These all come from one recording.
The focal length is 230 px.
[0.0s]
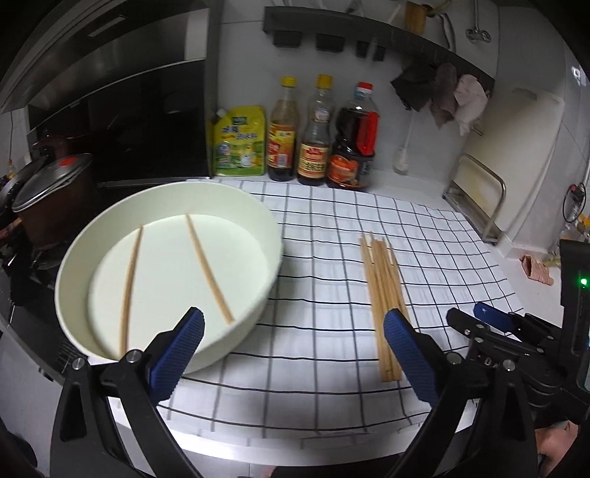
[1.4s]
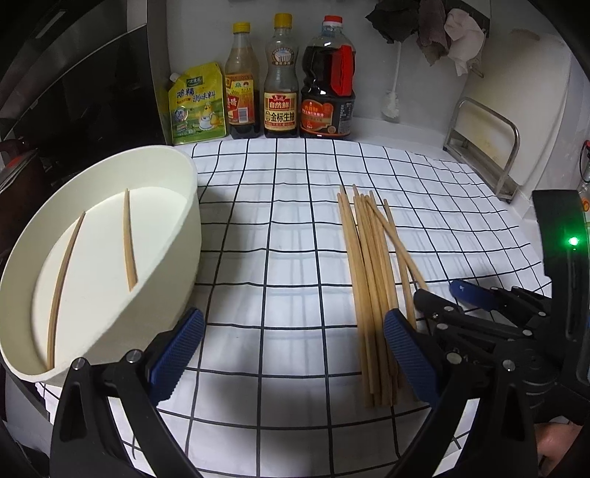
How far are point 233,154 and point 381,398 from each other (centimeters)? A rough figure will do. Roughly 37 centimeters.
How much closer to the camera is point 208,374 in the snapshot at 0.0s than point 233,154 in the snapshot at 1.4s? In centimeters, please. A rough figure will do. 14 centimeters.
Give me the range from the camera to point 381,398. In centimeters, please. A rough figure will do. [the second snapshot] Roughly 13 centimeters.
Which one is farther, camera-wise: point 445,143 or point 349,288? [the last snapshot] Point 445,143.
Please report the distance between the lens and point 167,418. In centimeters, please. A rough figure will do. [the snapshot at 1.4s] Roughly 11 centimeters.
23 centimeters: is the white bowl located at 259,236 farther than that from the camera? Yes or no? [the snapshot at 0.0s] Yes.
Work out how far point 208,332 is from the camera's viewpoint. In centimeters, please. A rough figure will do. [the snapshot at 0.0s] Roughly 21 centimeters.
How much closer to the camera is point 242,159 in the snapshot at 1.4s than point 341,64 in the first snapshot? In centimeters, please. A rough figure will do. 5 centimeters.
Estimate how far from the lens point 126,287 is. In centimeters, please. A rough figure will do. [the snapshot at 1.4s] Roughly 16 centimeters.
